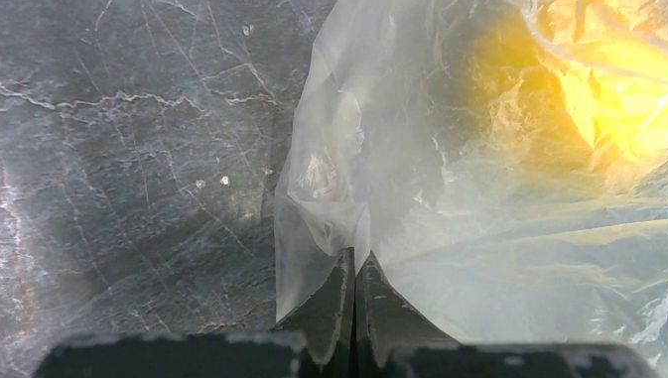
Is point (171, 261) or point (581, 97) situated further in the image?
point (581, 97)

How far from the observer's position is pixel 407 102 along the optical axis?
15.3 centimetres

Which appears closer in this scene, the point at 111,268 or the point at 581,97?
the point at 111,268

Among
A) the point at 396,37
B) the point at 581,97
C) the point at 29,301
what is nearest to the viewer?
the point at 29,301

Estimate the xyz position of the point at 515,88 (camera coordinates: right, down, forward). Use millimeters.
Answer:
(71, -39, 164)

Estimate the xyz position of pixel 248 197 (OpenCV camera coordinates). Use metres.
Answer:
(-0.026, 0.003, 0.136)

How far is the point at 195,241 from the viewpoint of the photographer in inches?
5.08

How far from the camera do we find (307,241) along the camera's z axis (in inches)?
5.68

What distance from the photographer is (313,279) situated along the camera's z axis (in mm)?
147

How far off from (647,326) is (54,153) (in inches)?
9.69

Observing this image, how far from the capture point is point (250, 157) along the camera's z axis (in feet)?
0.443

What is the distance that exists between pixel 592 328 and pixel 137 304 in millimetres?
182

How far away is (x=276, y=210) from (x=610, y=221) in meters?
0.148

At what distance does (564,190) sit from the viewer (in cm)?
17.3

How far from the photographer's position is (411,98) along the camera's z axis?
15.3cm

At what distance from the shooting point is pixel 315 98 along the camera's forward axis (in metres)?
0.142

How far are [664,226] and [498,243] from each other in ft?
0.312

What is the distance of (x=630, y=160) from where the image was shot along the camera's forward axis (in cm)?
18.3

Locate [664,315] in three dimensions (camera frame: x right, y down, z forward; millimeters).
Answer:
(160, 61, 194)

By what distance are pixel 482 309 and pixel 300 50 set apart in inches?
4.68

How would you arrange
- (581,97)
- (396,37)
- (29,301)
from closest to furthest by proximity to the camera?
(29,301)
(396,37)
(581,97)

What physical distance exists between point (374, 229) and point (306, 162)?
1.32 inches

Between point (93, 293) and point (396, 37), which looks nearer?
point (93, 293)
